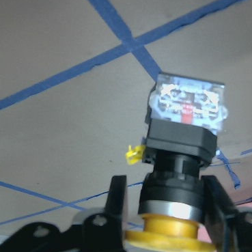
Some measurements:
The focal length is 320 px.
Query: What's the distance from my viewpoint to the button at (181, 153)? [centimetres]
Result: 13.9 centimetres
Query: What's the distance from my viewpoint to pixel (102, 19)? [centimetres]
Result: 18.7 centimetres
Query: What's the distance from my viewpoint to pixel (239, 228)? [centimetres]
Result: 10.2 centimetres
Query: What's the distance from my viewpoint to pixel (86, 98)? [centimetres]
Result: 25.5 centimetres
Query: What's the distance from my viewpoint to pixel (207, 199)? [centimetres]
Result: 13.9 centimetres
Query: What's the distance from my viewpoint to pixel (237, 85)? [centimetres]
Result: 25.9 centimetres
